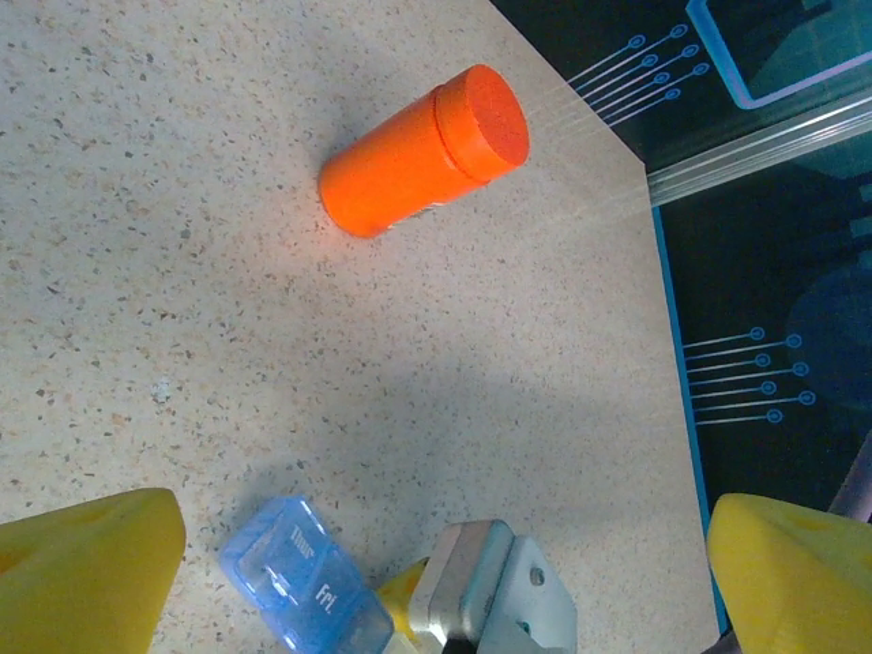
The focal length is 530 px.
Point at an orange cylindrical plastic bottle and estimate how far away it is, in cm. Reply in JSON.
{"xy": [461, 136], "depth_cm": 23.7}
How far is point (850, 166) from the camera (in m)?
0.669
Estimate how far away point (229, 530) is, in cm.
22.1
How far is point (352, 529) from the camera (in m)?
0.267
